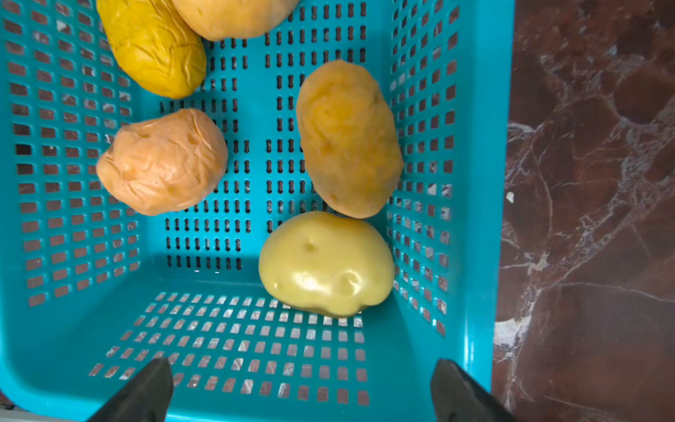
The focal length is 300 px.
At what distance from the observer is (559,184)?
0.776 feet

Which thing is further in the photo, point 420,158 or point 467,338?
point 420,158

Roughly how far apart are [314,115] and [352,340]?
133mm

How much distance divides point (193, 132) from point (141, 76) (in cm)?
5.2

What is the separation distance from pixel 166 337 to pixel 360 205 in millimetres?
153

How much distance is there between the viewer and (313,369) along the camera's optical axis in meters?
0.178

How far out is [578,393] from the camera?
256 millimetres

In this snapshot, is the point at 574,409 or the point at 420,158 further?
the point at 574,409

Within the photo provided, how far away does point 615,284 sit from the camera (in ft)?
0.804

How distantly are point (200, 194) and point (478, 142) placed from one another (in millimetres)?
172

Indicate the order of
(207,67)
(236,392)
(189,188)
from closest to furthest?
(236,392), (189,188), (207,67)

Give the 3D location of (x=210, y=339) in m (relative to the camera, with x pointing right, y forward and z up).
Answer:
(-0.085, 0.191, -0.080)

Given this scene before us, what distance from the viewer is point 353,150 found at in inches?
6.59

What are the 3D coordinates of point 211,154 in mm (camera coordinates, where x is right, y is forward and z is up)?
(-88, 194, 36)

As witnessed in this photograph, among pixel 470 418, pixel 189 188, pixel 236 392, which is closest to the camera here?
pixel 470 418

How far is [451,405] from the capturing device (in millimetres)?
90

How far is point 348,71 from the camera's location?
0.170m

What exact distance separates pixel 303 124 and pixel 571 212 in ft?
0.668

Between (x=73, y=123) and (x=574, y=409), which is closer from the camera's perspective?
(x=73, y=123)

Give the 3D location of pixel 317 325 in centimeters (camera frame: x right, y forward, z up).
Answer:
(-1.6, 20.7, -7.3)

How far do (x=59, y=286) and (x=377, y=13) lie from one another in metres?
0.277

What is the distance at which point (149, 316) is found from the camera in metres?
0.204

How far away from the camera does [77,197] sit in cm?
17.9
